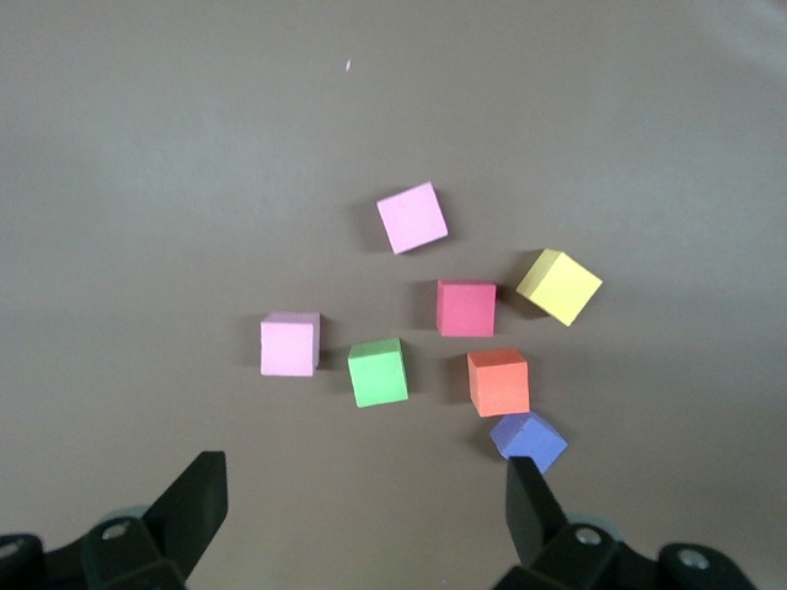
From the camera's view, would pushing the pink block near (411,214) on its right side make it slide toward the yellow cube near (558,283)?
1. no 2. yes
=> 1
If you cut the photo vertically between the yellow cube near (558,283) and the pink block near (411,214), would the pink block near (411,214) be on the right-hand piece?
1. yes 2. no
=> 2
